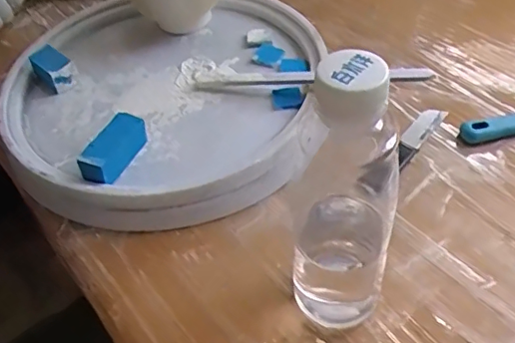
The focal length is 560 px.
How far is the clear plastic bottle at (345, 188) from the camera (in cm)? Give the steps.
Edge pixels: (370, 51), (326, 326)
Physical size ≈ 15.1 cm
Size in pixels = sqrt((370 - 326)^2 + (326 - 51)^2) = 278 px
Distance = focal length * physical size / size in pixels = 560 * 15.1 / 278 = 30.4 cm
